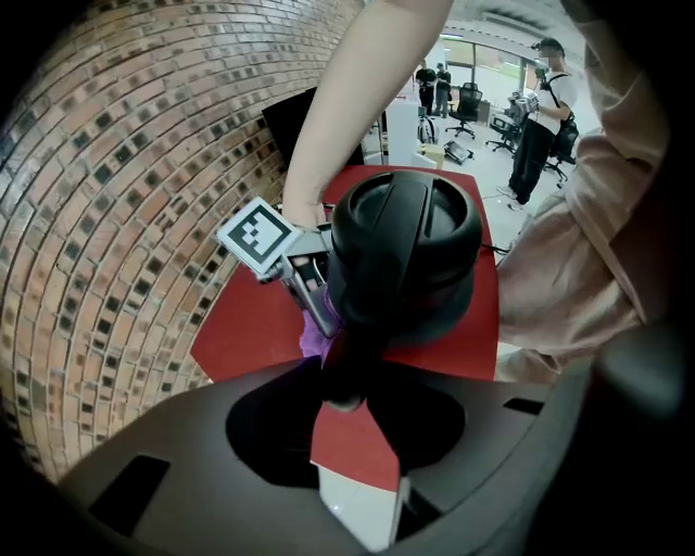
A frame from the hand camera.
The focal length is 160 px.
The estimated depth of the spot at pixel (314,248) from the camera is 18.6 centimeters.
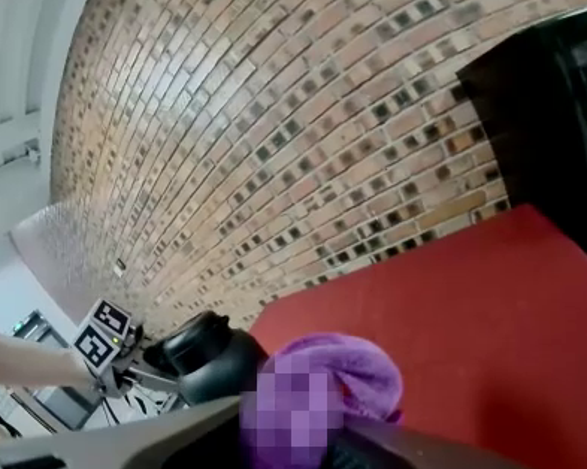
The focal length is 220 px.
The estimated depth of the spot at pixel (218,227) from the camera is 101.3 centimeters.
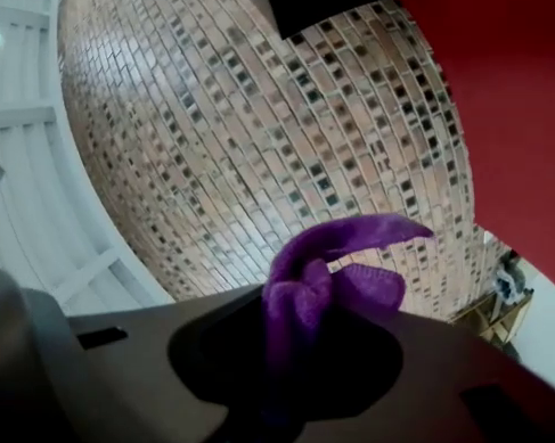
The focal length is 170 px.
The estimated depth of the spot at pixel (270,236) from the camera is 78.0 centimeters.
